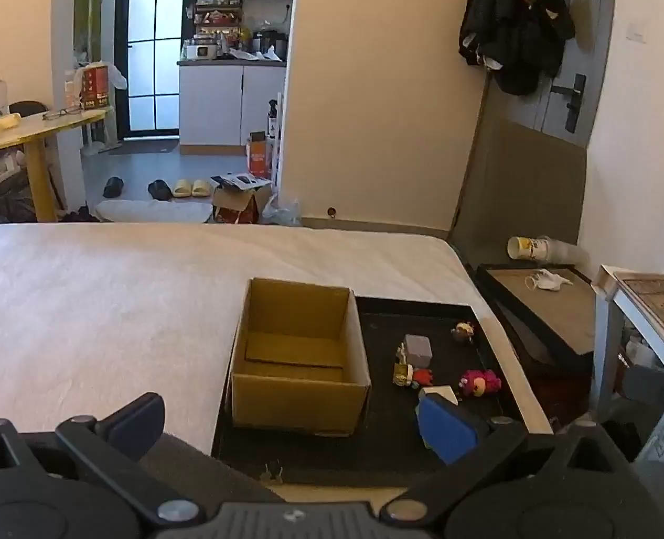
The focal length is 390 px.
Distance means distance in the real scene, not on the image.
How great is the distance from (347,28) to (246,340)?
4.971 feet

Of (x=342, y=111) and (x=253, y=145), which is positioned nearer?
(x=342, y=111)

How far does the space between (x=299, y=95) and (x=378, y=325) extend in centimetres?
133.1

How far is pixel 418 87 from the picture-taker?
5.474ft

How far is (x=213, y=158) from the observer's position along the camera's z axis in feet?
9.25

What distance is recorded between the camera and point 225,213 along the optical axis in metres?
1.88

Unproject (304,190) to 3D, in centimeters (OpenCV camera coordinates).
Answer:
(-13.1, -38.7, 189.4)

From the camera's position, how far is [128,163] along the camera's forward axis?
8.635 ft

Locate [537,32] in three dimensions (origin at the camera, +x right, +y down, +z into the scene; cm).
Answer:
(76.2, -86.7, 107.8)

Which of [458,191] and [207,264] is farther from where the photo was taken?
[458,191]

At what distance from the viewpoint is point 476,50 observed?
52.11 inches

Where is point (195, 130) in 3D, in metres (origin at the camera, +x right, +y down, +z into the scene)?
(-1.030, -1.108, 2.783)

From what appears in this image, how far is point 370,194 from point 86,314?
1.56m

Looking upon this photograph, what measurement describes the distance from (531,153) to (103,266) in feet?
3.72

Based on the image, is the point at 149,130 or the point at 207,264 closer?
the point at 207,264

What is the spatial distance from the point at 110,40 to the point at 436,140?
2.90m

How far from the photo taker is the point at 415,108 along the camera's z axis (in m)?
1.72

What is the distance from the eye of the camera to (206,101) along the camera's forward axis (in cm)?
266.8

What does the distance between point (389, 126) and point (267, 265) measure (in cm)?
125.2

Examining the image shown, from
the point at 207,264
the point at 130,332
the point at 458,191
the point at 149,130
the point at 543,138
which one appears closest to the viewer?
the point at 130,332

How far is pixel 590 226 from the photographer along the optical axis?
1037 mm

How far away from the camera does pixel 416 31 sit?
4.962 feet

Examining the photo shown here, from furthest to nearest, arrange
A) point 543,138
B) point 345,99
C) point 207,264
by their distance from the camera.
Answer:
point 345,99, point 543,138, point 207,264
